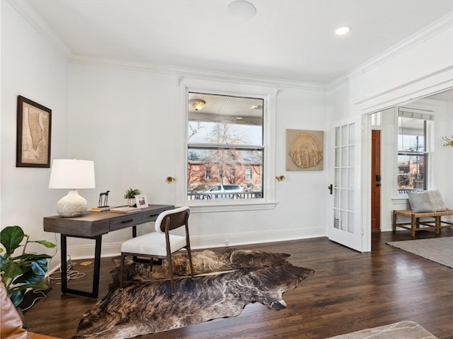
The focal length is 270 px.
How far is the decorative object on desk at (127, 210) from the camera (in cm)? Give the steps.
Edges: (109, 209), (140, 209)
True size ~ 34.5 cm
Size in the image = 140 - 109 = 31 px
Depth = focal length * true size / size in the image = 270 * 34.5 / 31 = 300.5 cm
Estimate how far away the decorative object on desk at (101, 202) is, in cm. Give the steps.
Edges: (101, 192), (101, 211)
True size ~ 24.0 cm
Size in the image = 211 - 192 = 19 px
Depth = focal length * true size / size in the image = 270 * 24.0 / 19 = 341.1 cm
